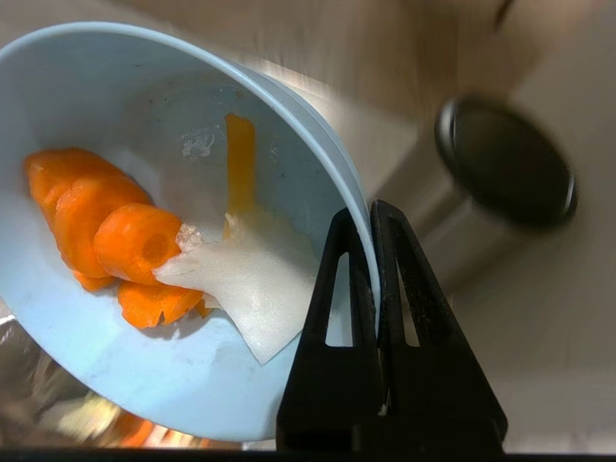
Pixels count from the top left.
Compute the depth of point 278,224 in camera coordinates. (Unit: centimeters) 14.5 cm
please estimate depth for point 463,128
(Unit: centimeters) 47.6 cm
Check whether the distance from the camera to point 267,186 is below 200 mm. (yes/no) yes
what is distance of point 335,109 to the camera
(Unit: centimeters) 90.7 cm
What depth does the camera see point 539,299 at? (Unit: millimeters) 536 mm
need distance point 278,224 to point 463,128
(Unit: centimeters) 40.1 cm
